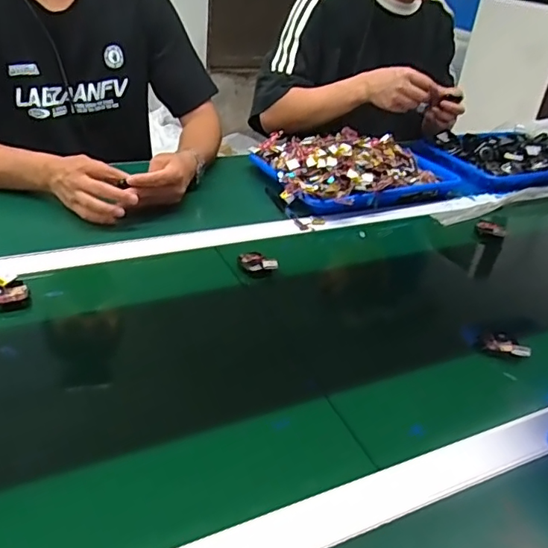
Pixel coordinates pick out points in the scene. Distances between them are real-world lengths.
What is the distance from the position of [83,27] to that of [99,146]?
0.208 m

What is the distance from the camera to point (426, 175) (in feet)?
3.183

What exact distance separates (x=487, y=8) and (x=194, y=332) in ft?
5.803

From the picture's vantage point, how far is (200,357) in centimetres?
149.6

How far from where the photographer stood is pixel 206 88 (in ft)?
3.478

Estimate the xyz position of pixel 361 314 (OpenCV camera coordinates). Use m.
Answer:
(0.258, 0.119, 1.573)

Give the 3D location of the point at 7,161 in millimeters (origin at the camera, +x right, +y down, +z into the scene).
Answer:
(-395, -167, 785)

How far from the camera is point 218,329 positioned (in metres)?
1.497

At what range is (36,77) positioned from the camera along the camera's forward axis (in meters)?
0.916

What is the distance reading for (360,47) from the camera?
3.790 feet

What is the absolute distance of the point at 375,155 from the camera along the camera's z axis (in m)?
0.980

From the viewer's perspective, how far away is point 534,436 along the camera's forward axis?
49.4 centimetres

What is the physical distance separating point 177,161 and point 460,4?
201.2 centimetres

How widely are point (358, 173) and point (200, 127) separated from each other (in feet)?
1.019

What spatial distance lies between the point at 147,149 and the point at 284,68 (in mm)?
337

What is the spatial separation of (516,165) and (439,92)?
0.219m

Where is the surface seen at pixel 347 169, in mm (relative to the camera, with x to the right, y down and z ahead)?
(124, -176, 900)

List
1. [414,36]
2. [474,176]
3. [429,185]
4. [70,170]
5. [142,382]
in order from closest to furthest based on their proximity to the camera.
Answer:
[70,170]
[429,185]
[474,176]
[414,36]
[142,382]

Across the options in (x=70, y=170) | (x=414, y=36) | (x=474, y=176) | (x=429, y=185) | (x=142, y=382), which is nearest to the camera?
(x=70, y=170)

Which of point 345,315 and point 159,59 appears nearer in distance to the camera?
point 159,59

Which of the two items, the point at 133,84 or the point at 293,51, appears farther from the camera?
the point at 293,51

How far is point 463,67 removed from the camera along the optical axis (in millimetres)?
2478

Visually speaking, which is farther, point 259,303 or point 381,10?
point 259,303
